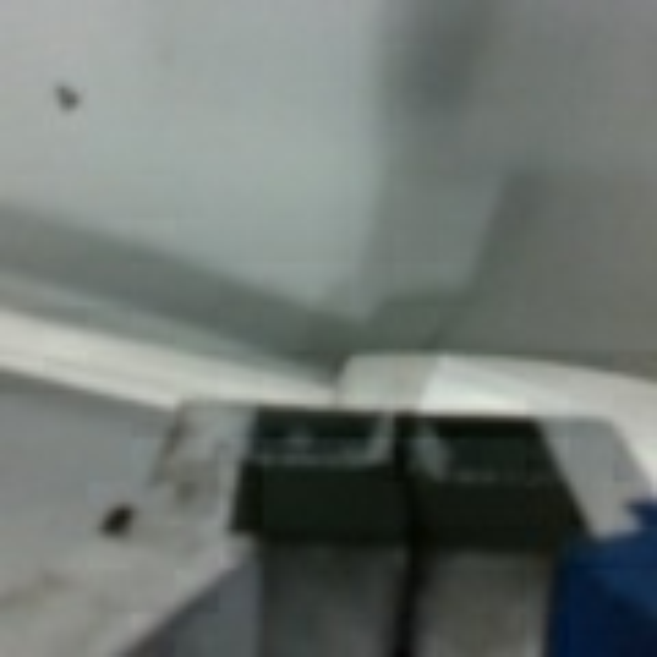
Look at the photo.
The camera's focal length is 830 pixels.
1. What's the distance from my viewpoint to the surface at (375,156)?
3 inches
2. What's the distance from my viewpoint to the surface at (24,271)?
4 inches
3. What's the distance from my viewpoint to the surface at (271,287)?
4 inches
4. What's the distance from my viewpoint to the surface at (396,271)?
4 inches
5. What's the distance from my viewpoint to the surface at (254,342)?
4 inches
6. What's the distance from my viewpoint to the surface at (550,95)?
3 inches
